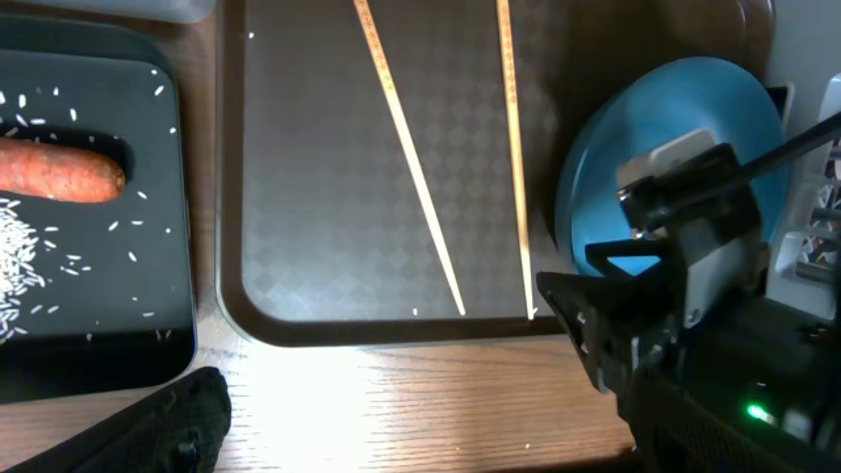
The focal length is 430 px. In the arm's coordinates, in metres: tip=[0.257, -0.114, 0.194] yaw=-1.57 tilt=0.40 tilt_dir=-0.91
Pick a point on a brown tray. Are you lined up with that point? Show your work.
Brown tray: at (329, 267)
Spot straight below the gripper: (325, 226)
Gap right in the image ≈ 0.001 m
Gap up in the image ≈ -0.029 m
Image right, in the arm's axes = (cos(yaw), sin(yaw)) = (cos(-1.57), sin(-1.57)) = (0.001, -1.000)
Image up, in the arm's axes = (-sin(yaw), cos(yaw)) = (1.000, 0.001)
Move = gap right × image right + gap up × image up = 0.001 × (0.001, -1.000) + (-0.029) × (1.000, 0.001) = (-0.029, -0.001) m
New position = tip + move = (0.257, -0.114) + (-0.029, -0.001) = (0.228, -0.115) m
Length of the move = √((-0.029)² + (-0.001)²) = 0.029 m
Lined up (within 0.02 m)? 0.029 ≥ 0.02, so no
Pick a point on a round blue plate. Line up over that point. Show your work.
Round blue plate: at (699, 92)
Spot straight below the gripper: (325, 226)
Gap right in the image ≈ 0.274 m
Gap up in the image ≈ 0.093 m
Image right, in the arm's axes = (cos(yaw), sin(yaw)) = (cos(-1.57), sin(-1.57)) = (0.001, -1.000)
Image up, in the arm's axes = (-sin(yaw), cos(yaw)) = (1.000, 0.001)
Move = gap right × image right + gap up × image up = 0.274 × (0.001, -1.000) + 0.093 × (1.000, 0.001) = (0.093, -0.274) m
New position = tip + move = (0.257, -0.114) + (0.093, -0.274) = (0.350, -0.388) m
Length of the move = √(0.093² + (-0.274)²) = 0.289 m
Lined up already (within 0.02 m)? 0.289 ≥ 0.02, so no
